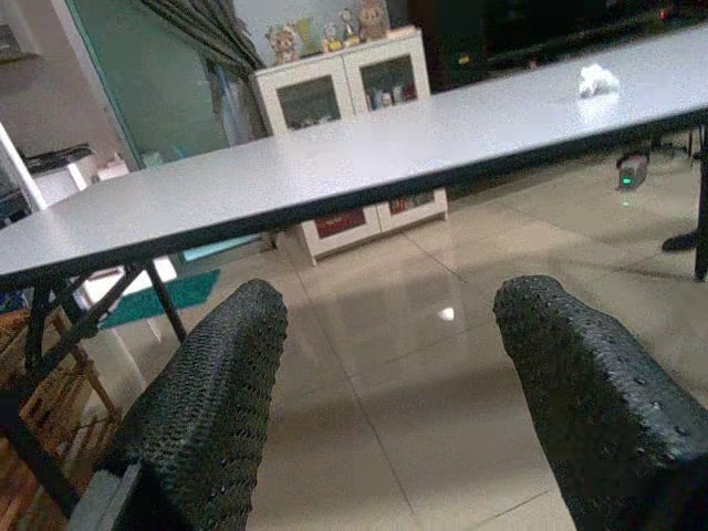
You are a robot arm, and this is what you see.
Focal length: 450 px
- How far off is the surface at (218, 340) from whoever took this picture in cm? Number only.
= 7.4
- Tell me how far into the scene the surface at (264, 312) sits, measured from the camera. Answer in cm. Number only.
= 9.3
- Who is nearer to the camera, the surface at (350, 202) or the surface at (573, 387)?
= surface at (573, 387)
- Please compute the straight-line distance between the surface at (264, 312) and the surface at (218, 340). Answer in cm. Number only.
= 1.9
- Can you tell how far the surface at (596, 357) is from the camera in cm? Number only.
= 6.8
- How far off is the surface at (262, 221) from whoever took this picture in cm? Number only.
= 53.2
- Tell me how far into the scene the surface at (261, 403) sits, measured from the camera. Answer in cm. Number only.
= 8.2
